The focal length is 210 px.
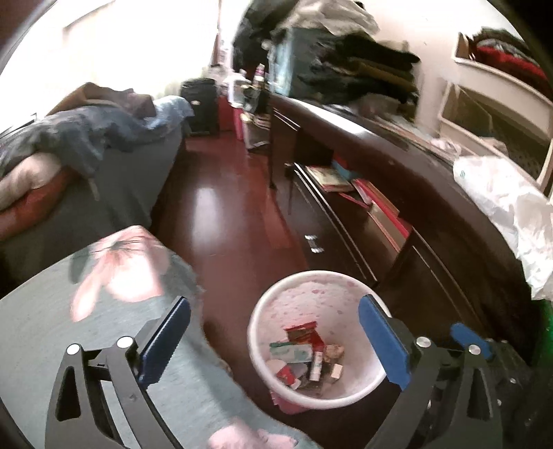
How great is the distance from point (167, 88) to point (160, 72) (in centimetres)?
27.0

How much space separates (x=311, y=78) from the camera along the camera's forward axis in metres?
0.502

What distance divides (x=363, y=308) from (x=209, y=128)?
2.689 metres

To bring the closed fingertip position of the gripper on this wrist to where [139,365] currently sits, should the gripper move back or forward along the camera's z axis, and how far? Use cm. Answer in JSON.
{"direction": "back", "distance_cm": 7.3}

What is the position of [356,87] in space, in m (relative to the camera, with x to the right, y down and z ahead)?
(0.203, -0.368, 0.393)

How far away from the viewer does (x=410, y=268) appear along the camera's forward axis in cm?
30.6

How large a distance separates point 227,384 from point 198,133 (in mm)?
2680

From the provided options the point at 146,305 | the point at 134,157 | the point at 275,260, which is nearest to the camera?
the point at 146,305

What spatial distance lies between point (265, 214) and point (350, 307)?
92.3cm

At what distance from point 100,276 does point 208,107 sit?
252.4 cm

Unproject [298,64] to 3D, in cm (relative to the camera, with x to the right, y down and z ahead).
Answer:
(10.1, -68.0, 62.4)

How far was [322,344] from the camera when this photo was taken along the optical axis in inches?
17.46

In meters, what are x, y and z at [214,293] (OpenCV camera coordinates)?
(-0.245, 0.233, 0.837)

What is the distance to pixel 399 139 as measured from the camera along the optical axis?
337 millimetres

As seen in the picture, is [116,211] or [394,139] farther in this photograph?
[116,211]

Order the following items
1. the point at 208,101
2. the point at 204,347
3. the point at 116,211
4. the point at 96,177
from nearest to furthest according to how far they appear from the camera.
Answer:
the point at 204,347
the point at 96,177
the point at 116,211
the point at 208,101

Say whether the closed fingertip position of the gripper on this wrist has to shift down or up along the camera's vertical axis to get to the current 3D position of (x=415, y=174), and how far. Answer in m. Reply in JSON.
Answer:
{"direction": "up", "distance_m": 0.131}

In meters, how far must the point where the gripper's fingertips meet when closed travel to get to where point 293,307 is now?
0.289

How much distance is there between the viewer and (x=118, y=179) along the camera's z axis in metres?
0.563

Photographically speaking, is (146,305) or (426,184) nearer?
(146,305)

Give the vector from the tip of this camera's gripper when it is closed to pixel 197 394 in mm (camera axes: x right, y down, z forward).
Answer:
(-65, 100, 6)

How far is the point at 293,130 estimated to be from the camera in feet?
2.554

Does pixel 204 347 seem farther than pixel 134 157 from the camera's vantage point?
No

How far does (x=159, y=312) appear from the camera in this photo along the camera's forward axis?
192mm

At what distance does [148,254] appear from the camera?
0.856 feet

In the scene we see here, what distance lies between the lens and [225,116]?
2.255 m

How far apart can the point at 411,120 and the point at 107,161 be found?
3.040ft
